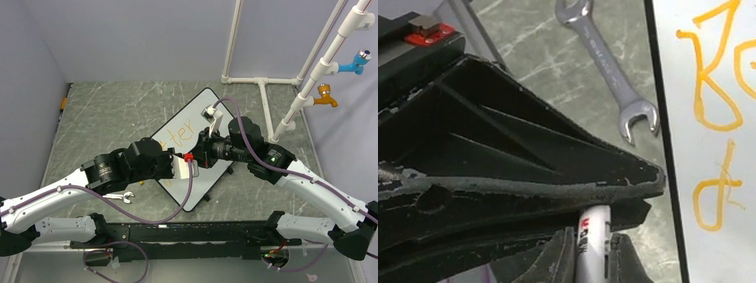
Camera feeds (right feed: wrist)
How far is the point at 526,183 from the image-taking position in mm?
151

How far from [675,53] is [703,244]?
0.418 feet

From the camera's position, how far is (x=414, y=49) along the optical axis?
157 mm

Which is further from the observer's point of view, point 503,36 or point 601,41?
point 503,36

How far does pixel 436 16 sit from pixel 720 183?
0.560 metres

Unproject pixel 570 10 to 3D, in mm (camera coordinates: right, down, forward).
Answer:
(6, -149, 591)

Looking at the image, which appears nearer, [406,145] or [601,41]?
[406,145]

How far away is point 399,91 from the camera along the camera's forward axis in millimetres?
148

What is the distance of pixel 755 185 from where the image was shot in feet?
0.980

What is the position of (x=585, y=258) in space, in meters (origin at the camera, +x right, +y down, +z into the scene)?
(0.005, 0.028, 0.118)

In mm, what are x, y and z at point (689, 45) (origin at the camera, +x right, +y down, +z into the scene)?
(74, -58, 303)

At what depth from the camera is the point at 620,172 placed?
0.565 ft

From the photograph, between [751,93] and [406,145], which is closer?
[406,145]

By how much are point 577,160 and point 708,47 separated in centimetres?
16.2

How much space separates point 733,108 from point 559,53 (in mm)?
321

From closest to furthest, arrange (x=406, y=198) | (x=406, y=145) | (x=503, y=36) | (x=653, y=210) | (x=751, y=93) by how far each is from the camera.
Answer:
(x=406, y=198) → (x=406, y=145) → (x=751, y=93) → (x=653, y=210) → (x=503, y=36)

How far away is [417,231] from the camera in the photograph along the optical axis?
5.27 inches

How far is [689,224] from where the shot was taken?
331 mm

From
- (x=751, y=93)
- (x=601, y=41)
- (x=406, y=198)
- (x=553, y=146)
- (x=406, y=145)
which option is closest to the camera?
(x=406, y=198)

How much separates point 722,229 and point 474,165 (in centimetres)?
21.4

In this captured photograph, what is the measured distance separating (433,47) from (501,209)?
0.179 feet

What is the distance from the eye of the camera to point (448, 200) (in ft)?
0.444

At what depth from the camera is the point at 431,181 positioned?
0.131 meters
